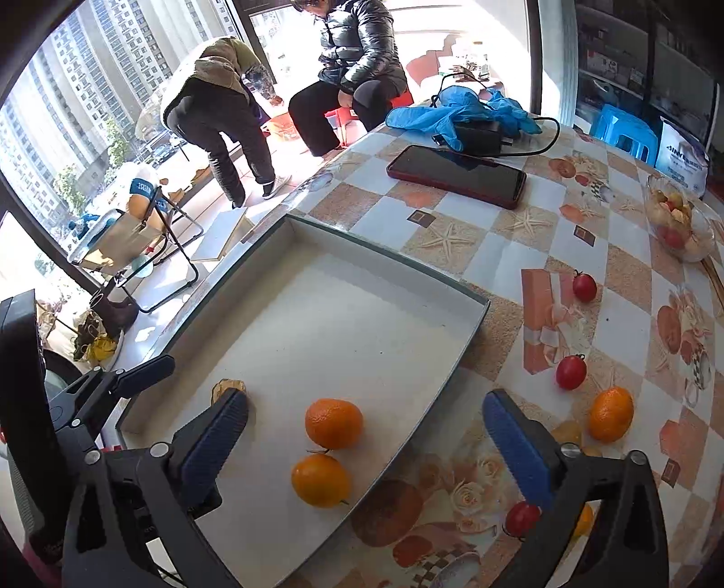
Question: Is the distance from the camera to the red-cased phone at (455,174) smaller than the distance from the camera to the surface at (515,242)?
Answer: Nope.

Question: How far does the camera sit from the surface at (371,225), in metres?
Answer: 0.277

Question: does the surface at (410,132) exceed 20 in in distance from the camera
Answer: Nope.

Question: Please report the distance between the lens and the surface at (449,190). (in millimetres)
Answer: 283

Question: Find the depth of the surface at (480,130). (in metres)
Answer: 0.288

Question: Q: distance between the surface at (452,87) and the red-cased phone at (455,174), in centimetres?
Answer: 19.3

